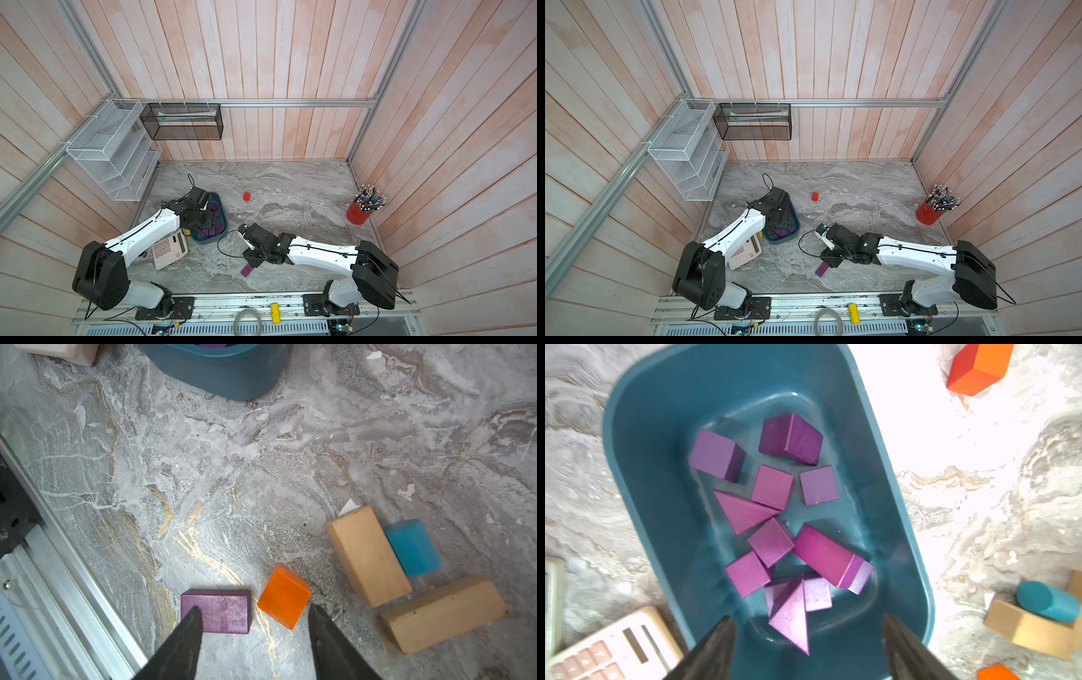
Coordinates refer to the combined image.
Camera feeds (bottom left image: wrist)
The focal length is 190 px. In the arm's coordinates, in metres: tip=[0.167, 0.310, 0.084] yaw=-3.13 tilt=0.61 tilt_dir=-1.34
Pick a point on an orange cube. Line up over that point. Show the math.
Orange cube: at (283, 595)
Going straight down, the gripper lands at: (266, 592)
Gap right in the image ≈ 0.012 m
Gap up in the image ≈ -0.002 m
Image right, in the arm's axes = (cos(yaw), sin(yaw)) = (cos(-3.13), sin(-3.13)) = (-1.000, -0.012)
Image up, in the arm's axes = (-sin(yaw), cos(yaw)) = (0.012, -1.000)
Move = gap right × image right + gap up × image up = 0.012 × (-1.000, -0.012) + (-0.002) × (0.012, -1.000) = (-0.012, 0.002) m
Target = tip + move = (0.167, 0.310) + (-0.012, 0.002) = (0.155, 0.312) m
Distance to move = √((-0.012)² + 0.002²) = 0.012 m
Lined up to begin with (within 0.02 m)? 0.012 < 0.02, so yes
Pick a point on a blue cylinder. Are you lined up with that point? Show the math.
Blue cylinder: at (413, 547)
Going straight down, the gripper lands at: (266, 592)
Gap right in the image ≈ 0.099 m
Gap up in the image ≈ 0.031 m
Image right, in the arm's axes = (cos(yaw), sin(yaw)) = (cos(-3.13), sin(-3.13)) = (-1.000, -0.012)
Image up, in the arm's axes = (-sin(yaw), cos(yaw)) = (0.012, -1.000)
Move = gap right × image right + gap up × image up = 0.099 × (-1.000, -0.012) + 0.031 × (0.012, -1.000) = (-0.099, -0.032) m
Target = tip + move = (0.167, 0.310) + (-0.099, -0.032) = (0.068, 0.278) m
Distance to move = √((-0.099)² + (-0.032)²) = 0.104 m
Lined up (within 0.02 m)? 0.104 ≥ 0.02, so no
